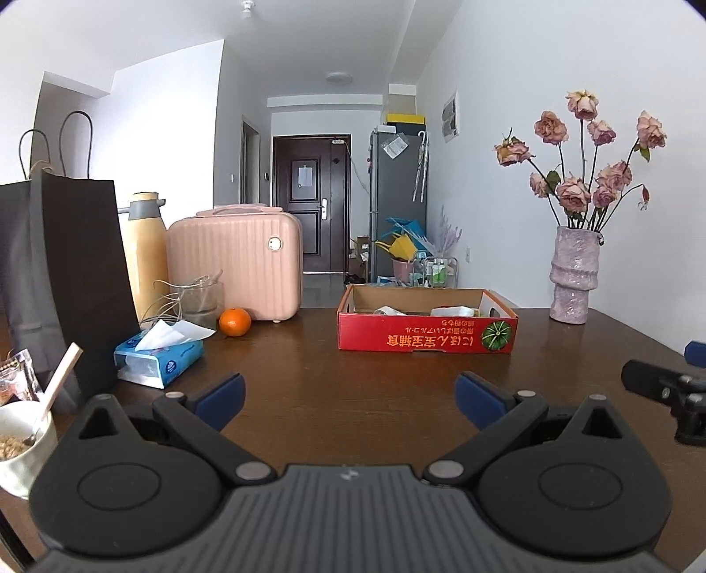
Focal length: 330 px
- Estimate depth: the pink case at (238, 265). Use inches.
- 26.6in
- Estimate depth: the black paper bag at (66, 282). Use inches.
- 12.4in
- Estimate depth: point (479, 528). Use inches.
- 1.6in
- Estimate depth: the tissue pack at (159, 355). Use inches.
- 16.7in
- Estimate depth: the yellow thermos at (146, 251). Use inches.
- 26.4in
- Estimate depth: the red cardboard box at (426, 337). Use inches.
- 22.5in
